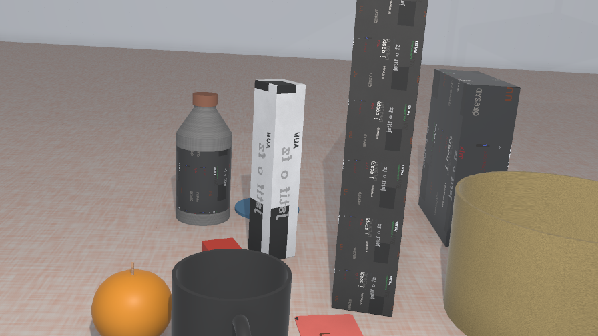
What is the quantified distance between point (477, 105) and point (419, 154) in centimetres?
49.5

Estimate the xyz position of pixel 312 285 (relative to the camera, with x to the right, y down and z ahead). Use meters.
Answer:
(0.014, 0.118, 0.607)

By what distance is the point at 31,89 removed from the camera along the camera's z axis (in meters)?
1.61

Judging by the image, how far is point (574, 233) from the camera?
635 millimetres

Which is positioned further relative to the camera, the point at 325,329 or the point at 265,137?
the point at 265,137

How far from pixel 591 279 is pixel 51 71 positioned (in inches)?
73.38

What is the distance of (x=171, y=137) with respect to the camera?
118.7 cm

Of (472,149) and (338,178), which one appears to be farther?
(338,178)

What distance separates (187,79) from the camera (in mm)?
1990

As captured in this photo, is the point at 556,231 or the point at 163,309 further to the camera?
the point at 556,231

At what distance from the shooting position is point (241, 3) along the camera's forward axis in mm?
2864

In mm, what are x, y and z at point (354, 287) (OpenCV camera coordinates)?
(50, 109, 554)

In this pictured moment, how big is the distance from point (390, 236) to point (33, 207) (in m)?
0.48

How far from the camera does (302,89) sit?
620 millimetres

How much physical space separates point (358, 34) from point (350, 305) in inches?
9.63

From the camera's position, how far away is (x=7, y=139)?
1.09m

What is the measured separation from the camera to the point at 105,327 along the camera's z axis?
0.46 metres

